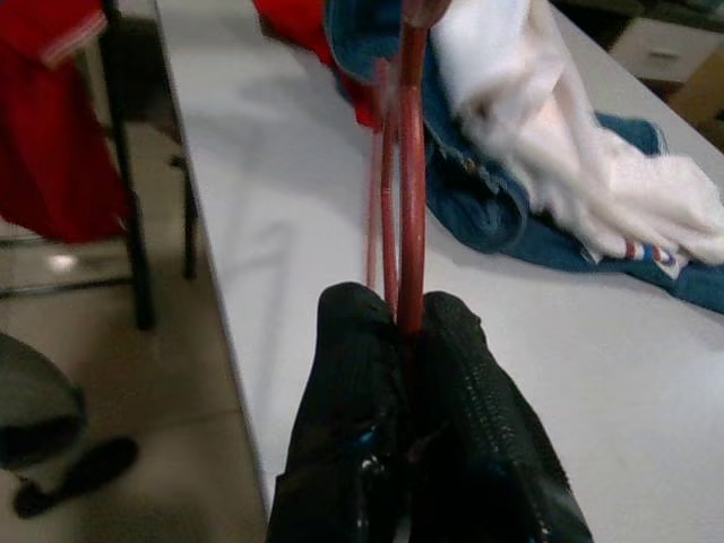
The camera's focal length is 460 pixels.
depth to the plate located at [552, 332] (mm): Plate not found
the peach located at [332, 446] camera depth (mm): Not visible
